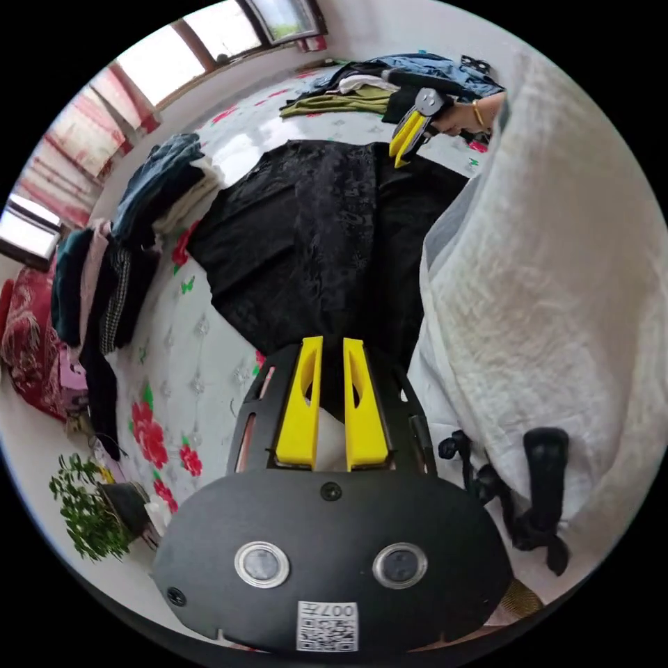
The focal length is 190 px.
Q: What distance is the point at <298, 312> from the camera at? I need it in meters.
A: Approx. 0.306 m.
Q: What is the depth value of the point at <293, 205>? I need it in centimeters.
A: Approx. 33.6 cm.
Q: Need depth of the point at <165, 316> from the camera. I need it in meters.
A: Approx. 0.372 m.
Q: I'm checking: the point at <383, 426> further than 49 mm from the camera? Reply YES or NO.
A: YES.
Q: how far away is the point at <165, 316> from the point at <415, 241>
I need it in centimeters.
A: Approx. 57.2 cm.
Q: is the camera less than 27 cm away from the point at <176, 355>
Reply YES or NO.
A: NO.
